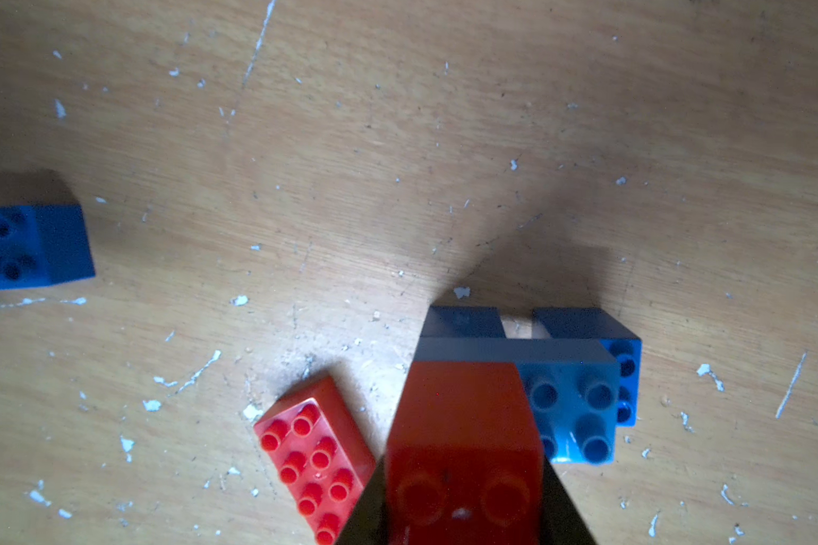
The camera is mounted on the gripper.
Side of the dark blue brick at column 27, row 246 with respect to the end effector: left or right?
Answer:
left
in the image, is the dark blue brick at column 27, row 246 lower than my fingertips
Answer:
no
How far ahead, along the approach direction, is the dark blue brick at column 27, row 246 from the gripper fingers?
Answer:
about 3 in
